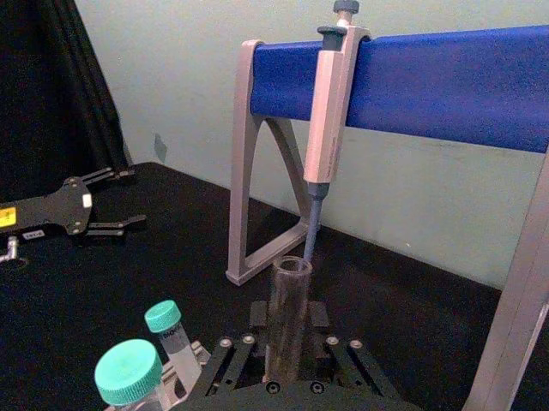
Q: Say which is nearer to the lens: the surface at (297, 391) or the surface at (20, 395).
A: the surface at (297, 391)
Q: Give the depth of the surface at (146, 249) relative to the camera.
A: about 0.512 metres
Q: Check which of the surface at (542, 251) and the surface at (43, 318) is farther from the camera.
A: the surface at (43, 318)
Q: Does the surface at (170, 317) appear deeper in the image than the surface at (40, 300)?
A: no
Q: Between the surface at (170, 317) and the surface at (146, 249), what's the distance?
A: about 0.316 metres
